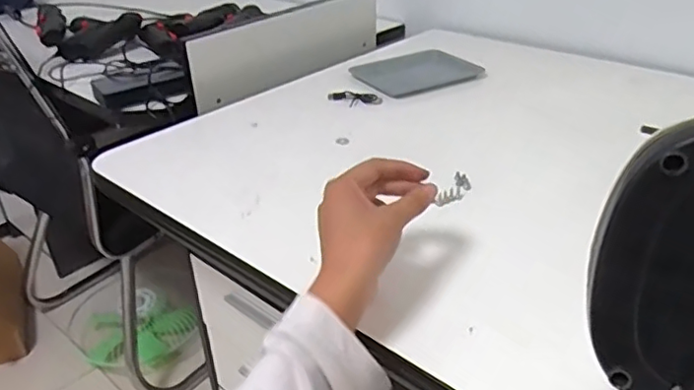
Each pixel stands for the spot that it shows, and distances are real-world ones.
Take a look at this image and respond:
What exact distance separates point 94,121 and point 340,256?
0.71 meters

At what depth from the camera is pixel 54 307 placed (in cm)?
150.3

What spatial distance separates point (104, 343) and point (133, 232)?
1.466 feet

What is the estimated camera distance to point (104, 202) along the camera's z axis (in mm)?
1064

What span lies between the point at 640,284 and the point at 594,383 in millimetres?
98

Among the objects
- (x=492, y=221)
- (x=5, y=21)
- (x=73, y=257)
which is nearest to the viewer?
(x=492, y=221)

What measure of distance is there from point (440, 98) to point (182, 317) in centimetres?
90.9

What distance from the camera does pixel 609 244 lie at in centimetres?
32.5

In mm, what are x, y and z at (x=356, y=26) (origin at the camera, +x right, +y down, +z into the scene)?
(16, -290, 1024)

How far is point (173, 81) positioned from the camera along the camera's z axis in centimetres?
83.2

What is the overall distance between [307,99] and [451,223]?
33.3 centimetres

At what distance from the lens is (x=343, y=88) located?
820 millimetres

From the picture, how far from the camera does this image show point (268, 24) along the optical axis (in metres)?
0.90

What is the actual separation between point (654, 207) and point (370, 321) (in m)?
0.20

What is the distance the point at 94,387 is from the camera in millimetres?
1289

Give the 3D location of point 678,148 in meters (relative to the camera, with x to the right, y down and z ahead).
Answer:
(0.162, -0.023, 0.292)

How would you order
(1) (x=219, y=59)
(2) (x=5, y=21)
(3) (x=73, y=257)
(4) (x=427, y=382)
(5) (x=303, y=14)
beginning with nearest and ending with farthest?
(4) (x=427, y=382) < (1) (x=219, y=59) < (5) (x=303, y=14) < (2) (x=5, y=21) < (3) (x=73, y=257)

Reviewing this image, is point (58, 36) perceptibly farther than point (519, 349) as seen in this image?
Yes

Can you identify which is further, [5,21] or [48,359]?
[48,359]

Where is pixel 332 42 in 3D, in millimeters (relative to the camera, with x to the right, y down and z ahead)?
(-24, -257, 1007)

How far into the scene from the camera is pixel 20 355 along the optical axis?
139.3 centimetres

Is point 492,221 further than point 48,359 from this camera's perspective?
No

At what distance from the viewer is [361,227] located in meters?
0.40
